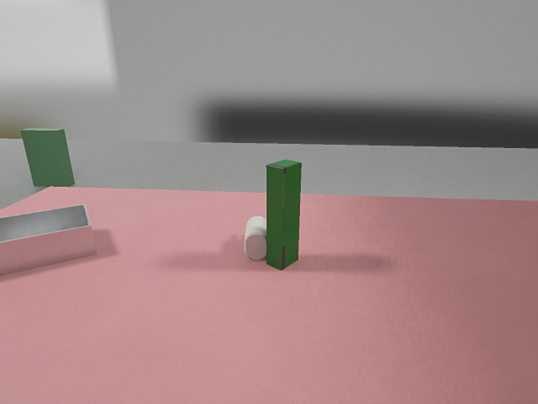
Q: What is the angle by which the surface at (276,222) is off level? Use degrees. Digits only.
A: 90
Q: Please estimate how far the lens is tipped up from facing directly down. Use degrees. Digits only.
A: 69
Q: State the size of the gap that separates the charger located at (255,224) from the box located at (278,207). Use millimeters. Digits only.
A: 5
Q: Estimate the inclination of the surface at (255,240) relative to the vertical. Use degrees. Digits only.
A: 0
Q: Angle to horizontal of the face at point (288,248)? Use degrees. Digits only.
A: 90
